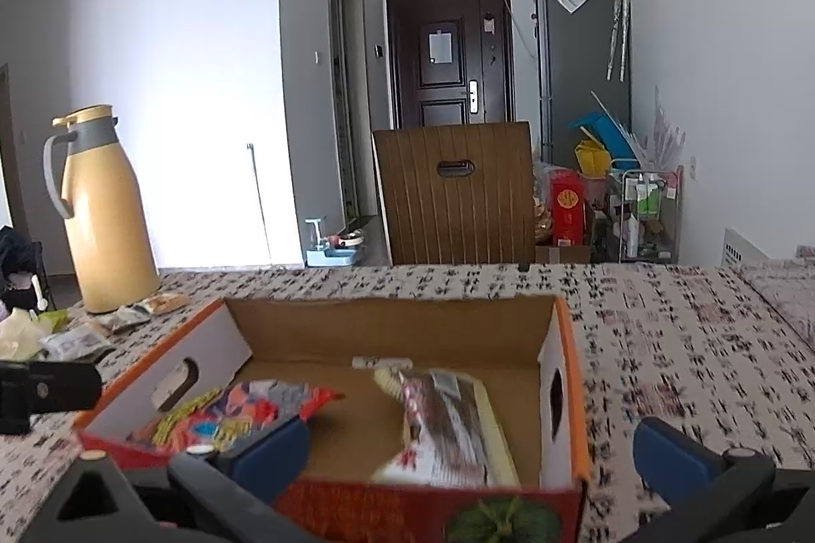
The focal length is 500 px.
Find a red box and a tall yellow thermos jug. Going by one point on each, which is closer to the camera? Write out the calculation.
Red box: pixel (566, 186), depth ≈ 189.7 cm
Tall yellow thermos jug: pixel (100, 207), depth ≈ 56.8 cm
Depths: 56.8 < 189.7
Closer to the camera: tall yellow thermos jug
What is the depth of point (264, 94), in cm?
248.6
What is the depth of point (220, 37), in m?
2.343
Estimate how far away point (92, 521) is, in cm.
5.2
